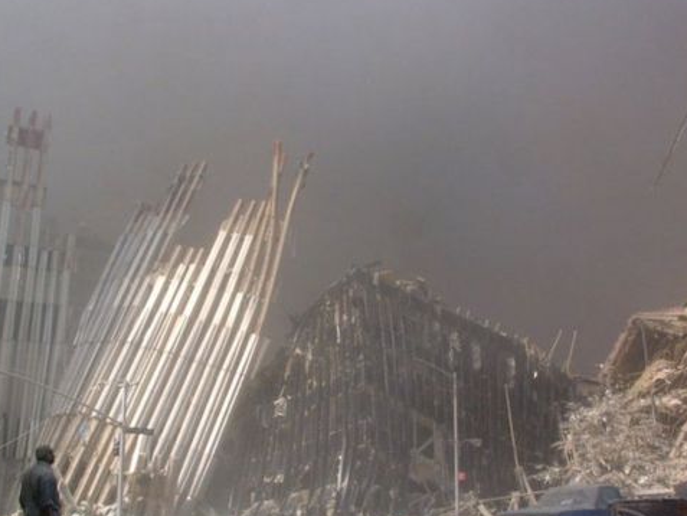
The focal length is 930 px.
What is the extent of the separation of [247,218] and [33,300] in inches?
395

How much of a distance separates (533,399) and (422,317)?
6929mm

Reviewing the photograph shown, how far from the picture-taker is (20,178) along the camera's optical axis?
4206 centimetres

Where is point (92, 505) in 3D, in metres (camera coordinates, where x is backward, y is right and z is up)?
(-35.84, -9.66, -9.53)

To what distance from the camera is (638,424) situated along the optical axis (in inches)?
1512

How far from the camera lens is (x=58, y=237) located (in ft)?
141

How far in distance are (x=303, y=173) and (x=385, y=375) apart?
32.3 ft

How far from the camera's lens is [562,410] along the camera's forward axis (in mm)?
44293

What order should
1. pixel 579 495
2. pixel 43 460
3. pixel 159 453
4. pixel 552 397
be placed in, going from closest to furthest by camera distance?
pixel 43 460
pixel 579 495
pixel 159 453
pixel 552 397

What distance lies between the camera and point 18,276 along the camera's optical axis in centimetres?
4104

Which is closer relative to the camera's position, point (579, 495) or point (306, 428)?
point (579, 495)

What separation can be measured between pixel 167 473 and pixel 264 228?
1140 centimetres

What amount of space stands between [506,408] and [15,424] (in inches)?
856

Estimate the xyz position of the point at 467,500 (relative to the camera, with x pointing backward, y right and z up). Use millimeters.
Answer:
(-38865, 5198, -10187)

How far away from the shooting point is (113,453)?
35.1 metres

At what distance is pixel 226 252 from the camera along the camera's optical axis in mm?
40602

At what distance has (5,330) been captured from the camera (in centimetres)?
3980

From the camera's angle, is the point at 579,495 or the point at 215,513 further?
the point at 215,513

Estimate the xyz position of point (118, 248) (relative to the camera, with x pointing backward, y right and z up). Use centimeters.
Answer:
(-4291, -1030, 42)

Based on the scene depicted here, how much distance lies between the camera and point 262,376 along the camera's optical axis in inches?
1698

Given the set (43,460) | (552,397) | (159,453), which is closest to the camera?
(43,460)

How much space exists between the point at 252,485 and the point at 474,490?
9723mm
